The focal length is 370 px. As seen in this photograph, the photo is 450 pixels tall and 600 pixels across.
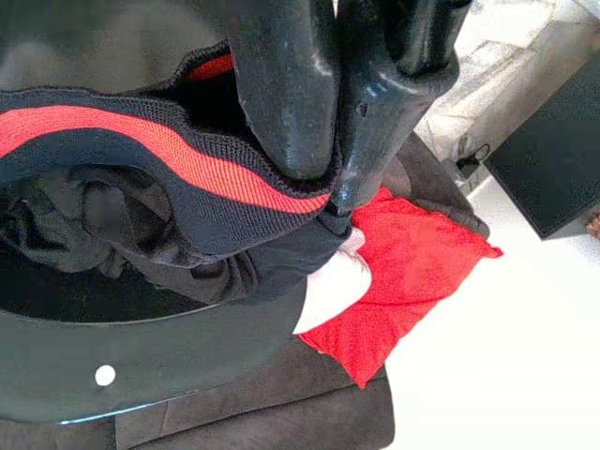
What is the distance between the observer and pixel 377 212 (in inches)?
30.30

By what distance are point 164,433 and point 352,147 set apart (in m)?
0.948

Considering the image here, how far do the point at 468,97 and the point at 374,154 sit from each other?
1387 millimetres

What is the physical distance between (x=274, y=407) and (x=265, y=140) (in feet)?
3.264

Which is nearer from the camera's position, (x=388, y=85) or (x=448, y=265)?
(x=388, y=85)

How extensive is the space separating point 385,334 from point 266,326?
460 mm

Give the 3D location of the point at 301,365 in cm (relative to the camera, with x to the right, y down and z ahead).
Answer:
(0.1, 35.7, 100.1)

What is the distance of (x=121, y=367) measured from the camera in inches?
15.29

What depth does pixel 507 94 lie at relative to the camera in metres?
1.278

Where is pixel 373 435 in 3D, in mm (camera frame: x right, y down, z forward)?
(198, 561, 1031)

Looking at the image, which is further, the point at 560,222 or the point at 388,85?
the point at 560,222

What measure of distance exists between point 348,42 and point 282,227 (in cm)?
3.6

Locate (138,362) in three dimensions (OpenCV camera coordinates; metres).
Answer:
(-0.170, 0.139, 0.395)

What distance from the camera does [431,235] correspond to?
2.551ft

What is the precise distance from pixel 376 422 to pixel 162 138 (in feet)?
3.756

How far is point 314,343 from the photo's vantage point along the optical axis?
0.899 meters

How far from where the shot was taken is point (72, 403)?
37.5cm

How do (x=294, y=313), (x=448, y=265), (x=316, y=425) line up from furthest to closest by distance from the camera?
(x=316, y=425) > (x=448, y=265) > (x=294, y=313)

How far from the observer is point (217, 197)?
0.249 feet

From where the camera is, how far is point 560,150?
97.1cm

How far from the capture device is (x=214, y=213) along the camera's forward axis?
8.2 cm

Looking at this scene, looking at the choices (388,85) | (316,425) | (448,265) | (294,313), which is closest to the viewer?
(388,85)

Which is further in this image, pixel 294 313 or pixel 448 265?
pixel 448 265
